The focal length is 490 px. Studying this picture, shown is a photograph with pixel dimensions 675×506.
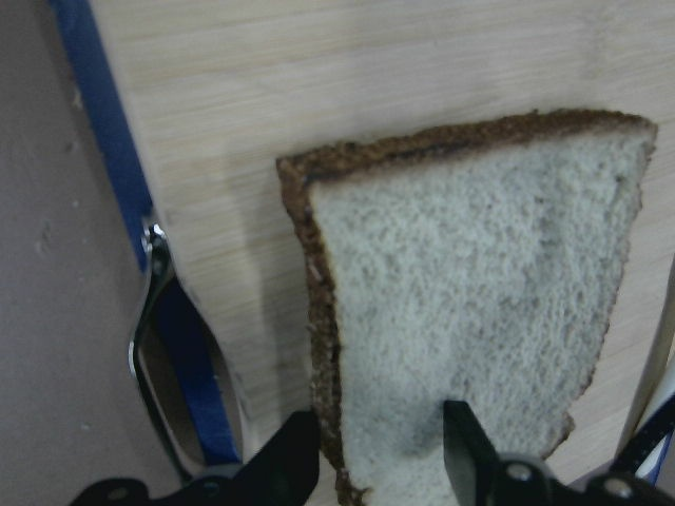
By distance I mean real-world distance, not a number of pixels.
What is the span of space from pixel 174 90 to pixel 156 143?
0.011m

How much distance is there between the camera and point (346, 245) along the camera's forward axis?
0.349ft

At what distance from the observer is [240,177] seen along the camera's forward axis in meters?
0.108

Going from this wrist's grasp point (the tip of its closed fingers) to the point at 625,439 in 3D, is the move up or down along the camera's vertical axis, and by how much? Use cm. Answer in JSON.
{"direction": "down", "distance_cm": 3.3}

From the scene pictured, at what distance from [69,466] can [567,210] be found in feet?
0.509

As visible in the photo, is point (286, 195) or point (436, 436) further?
point (436, 436)

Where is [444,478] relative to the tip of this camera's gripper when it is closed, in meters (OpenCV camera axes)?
(0.023, 0.016, 0.000)

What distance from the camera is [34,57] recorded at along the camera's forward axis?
95 millimetres

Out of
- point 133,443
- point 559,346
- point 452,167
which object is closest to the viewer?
point 452,167

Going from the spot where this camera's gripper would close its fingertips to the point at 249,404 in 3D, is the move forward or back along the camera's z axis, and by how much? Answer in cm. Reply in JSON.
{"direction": "back", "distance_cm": 2.5}

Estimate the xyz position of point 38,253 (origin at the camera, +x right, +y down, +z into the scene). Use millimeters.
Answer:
(-67, 0, 110)

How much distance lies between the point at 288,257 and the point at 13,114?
64 mm

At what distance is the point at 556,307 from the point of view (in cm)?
15.1

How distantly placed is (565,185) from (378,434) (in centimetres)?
8.6

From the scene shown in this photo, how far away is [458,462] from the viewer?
13.9 centimetres

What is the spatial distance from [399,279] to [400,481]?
7.1cm

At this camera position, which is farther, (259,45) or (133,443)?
(133,443)

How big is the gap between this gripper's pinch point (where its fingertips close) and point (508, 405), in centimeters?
4.4

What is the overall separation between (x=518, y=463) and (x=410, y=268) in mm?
52

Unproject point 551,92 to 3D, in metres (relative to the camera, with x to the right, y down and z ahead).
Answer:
(0.058, -0.044, 0.135)

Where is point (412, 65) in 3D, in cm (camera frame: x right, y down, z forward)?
(1.7, -4.4, 11.5)

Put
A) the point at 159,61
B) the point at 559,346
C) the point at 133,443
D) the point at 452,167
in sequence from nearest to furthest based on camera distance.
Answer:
the point at 159,61
the point at 452,167
the point at 133,443
the point at 559,346

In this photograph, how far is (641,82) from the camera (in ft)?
0.488

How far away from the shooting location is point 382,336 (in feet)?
0.402

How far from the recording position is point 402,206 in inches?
4.36

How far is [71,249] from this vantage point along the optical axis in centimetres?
11.2

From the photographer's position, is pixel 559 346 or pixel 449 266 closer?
pixel 449 266
